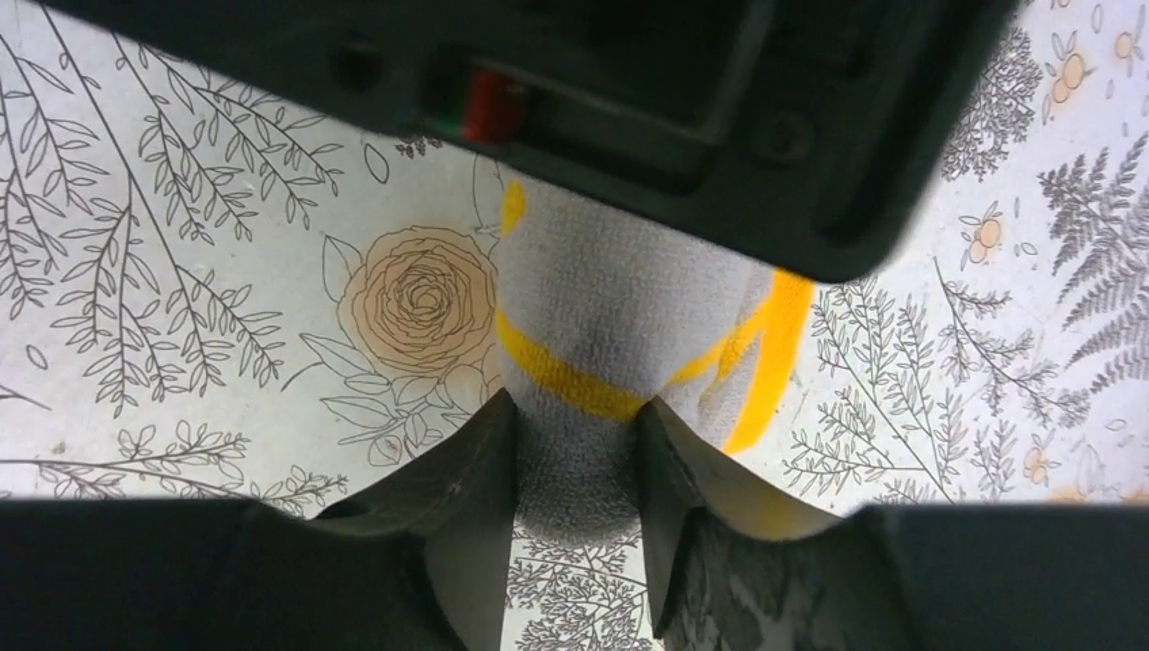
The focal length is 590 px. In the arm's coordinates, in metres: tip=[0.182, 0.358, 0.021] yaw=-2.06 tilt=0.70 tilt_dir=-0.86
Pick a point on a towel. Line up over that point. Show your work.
Towel: pixel (644, 315)
Spot straight below the gripper: (576, 400)
Gap right in the image ≈ 0.007 m
Gap up in the image ≈ 0.027 m
Image right, in the arm's axes = (cos(yaw), sin(yaw)) = (cos(-2.06), sin(-2.06)) = (-0.470, -0.883)
Image up, in the arm's axes = (-sin(yaw), cos(yaw)) = (0.883, -0.470)
Move = gap right · image right + gap up · image up = 0.007 · (-0.470, -0.883) + 0.027 · (0.883, -0.470) = (0.021, -0.019) m
New position = tip + move = (0.182, 0.358) + (0.021, -0.019) = (0.203, 0.339) m
Distance to move = √(0.021² + (-0.019)²) = 0.028 m
Lined up before the move (within 0.02 m)? 0.028 ≥ 0.02, so no
